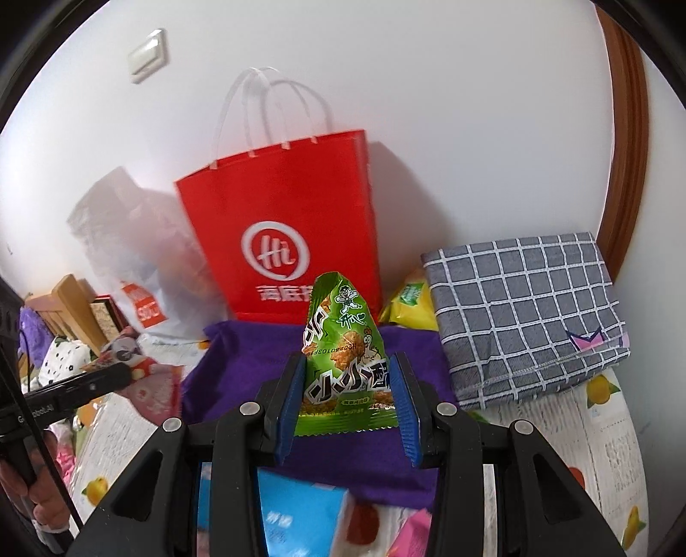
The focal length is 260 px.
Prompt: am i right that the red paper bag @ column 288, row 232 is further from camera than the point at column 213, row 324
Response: no

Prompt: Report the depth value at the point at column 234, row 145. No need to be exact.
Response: 33 centimeters

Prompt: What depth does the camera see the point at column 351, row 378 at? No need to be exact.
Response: 11 centimeters

